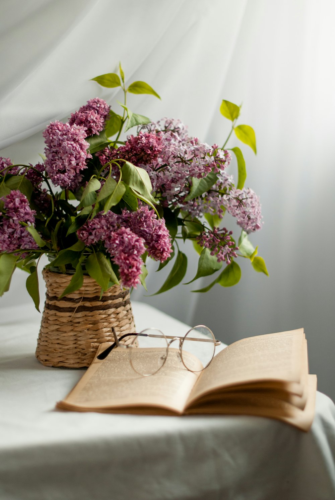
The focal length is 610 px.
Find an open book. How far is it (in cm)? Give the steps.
Pixel: (209, 388)
Endpoints: (56, 404), (315, 376)
Size in the image = √((315 − 56)² + (404 − 376)²) = 261 px
Actual size ≈ 24.8 cm
Depth = focal length × actual size / size in the image = 610 × 24.8 / 261 = 58.0 cm
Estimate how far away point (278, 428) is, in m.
0.564
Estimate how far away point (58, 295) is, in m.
0.679
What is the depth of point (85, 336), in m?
0.684
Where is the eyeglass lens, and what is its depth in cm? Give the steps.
Pixel: (149, 354)
Endpoints: (139, 373), (158, 329)
Size in the image = √((158 − 139)² + (373 − 329)²) = 48 px
Actual size ≈ 5.3 cm
Depth = focal length × actual size / size in the image = 610 × 5.3 / 48 = 67.4 cm
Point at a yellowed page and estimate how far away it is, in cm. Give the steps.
Pixel: (131, 384)
Endpoints: (57, 403), (197, 376)
Size in the image = √((197 − 57)² + (403 − 376)²) = 143 px
Actual size ≈ 14.2 cm
Depth = focal length × actual size / size in the image = 610 × 14.2 / 143 = 60.6 cm
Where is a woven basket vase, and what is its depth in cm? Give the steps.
Pixel: (79, 321)
Endpoints: (35, 353), (127, 290)
Size in the image = √((127 − 35)² + (353 − 290)²) = 112 px
Actual size ≈ 12.5 cm
Depth = focal length × actual size / size in the image = 610 × 12.5 / 112 = 68.1 cm
